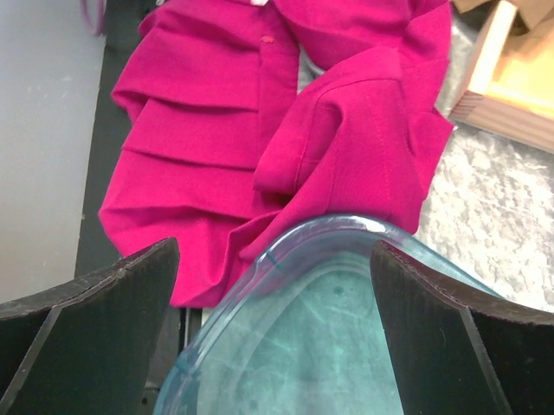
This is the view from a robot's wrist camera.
**From the camera, how far is the spot at pixel [345, 67]? Tell me briefly.**
Relative to the camera, the spot at pixel [345, 67] sits at a depth of 11.0 in.

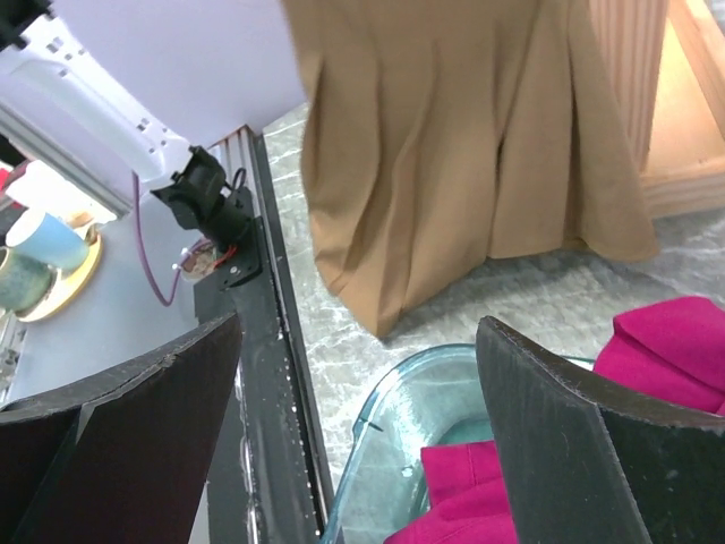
**From the camera, how far is the spot at pixel [321, 37]? Tell me briefly.**
Relative to the camera, the spot at pixel [321, 37] sits at a depth of 14.8 in.

